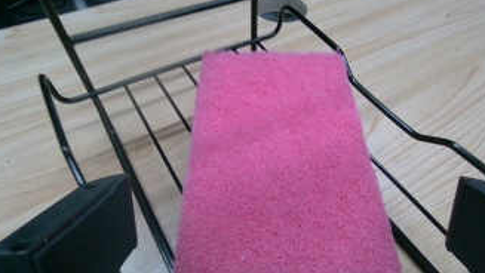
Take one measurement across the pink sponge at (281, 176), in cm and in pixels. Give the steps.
Actual size ≈ 6.7 cm
Edge pixels: (187, 176), (375, 176)
Size in the image = 375 − 187 = 188 px
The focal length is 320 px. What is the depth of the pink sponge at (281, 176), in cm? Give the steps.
Distance from the camera = focal length × actual size / size in the image = 320 × 6.7 / 188 = 11.4 cm
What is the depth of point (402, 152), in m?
0.205
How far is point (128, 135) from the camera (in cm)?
20.6
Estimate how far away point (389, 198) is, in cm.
18.5
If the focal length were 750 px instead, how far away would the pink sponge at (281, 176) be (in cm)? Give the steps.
Distance from the camera = focal length × actual size / size in the image = 750 × 6.7 / 188 = 26.7 cm
